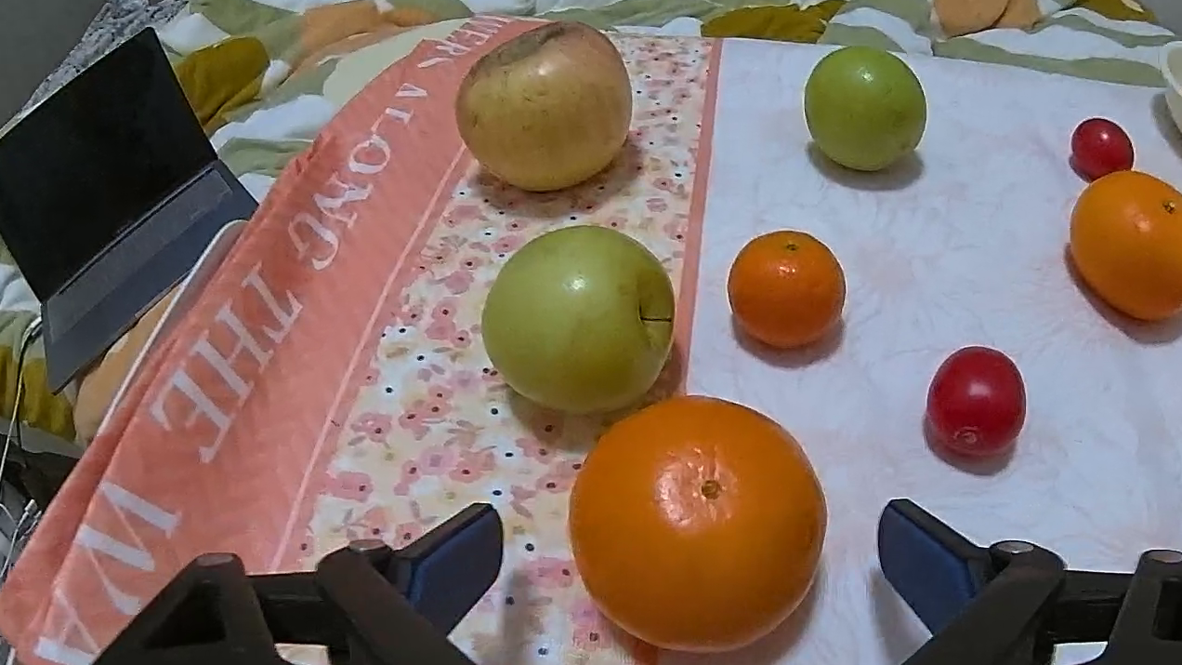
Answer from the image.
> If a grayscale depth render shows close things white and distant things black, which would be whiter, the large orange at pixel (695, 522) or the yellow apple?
the large orange
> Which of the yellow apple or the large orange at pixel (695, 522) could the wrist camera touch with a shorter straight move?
the large orange
